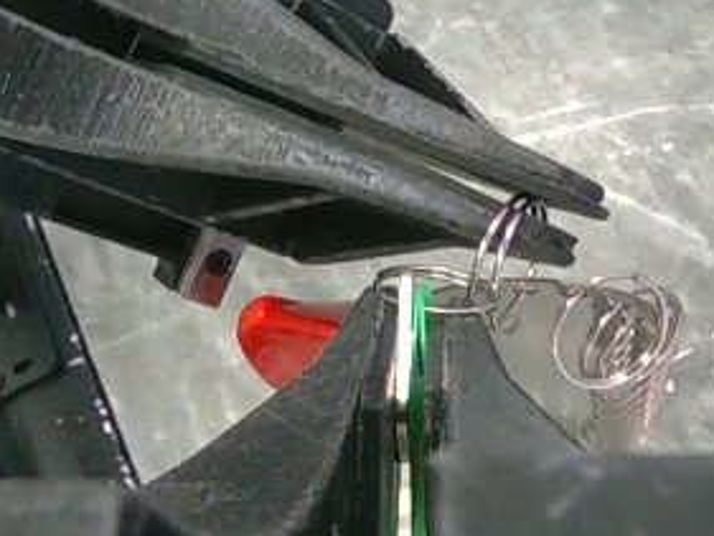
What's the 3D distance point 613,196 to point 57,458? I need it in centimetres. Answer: 31.5
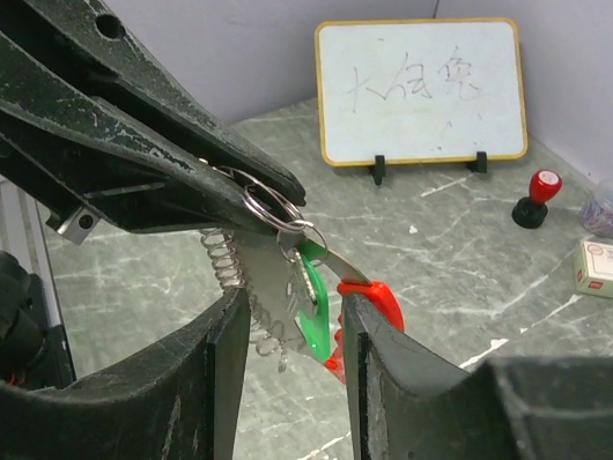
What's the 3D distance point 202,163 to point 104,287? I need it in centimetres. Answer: 46.1
